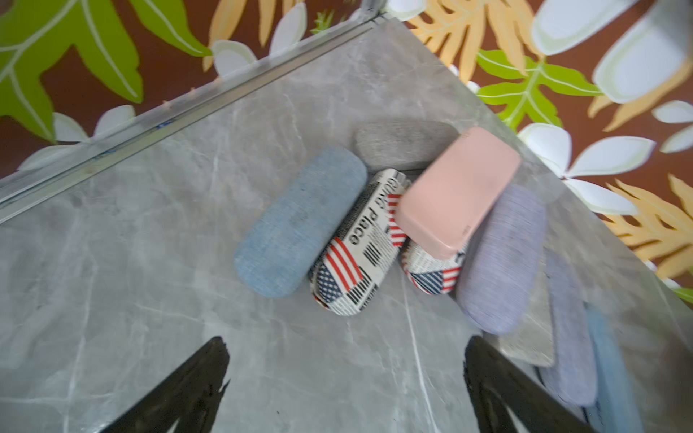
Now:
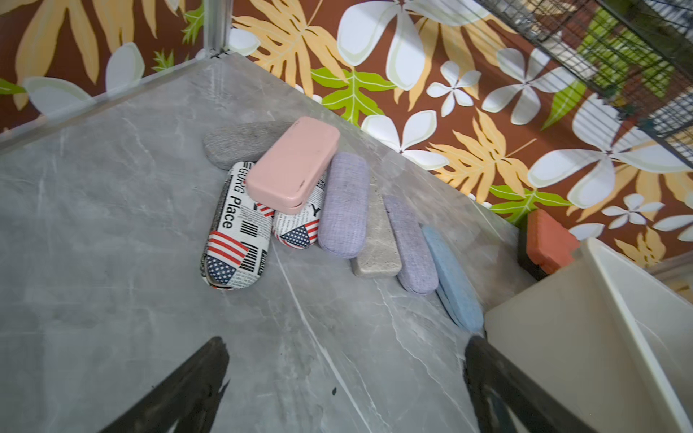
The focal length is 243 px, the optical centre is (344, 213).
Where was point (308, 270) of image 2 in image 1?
[434, 322]
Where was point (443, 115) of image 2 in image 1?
[665, 150]
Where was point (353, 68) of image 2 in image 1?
[543, 58]
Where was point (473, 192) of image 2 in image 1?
[656, 261]
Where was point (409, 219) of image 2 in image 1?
[574, 294]
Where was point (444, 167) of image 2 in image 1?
[624, 216]
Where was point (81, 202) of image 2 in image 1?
[242, 187]
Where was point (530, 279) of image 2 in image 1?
out of view
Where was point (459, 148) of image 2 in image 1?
[666, 200]
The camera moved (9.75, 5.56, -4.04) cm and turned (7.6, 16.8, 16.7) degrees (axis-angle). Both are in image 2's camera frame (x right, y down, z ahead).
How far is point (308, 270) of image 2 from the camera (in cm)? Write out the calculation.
Same point in image 1: (434, 322)
Lens distortion: small
Corrected for the turn = (434, 322) rotated by (-7.6, -16.8, -16.7) degrees = (394, 332)
Shift in x = 394 - 308 = 86 px
Pixels from centre = 394 - 344 = 50 px
Depth = (focal length * move right - pixels from centre * move ahead) / shift = (243 * 9.75 - 50 * (-4.04)) / 86 = (2369.25 - (-202)) / 86 = 2571.25 / 86 = 29.9 cm
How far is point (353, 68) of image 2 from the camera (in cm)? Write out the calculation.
Same point in image 1: (543, 58)
Lens distortion: small, but non-square pixels can throw off triangulation
Estimated depth: about 51.7 cm
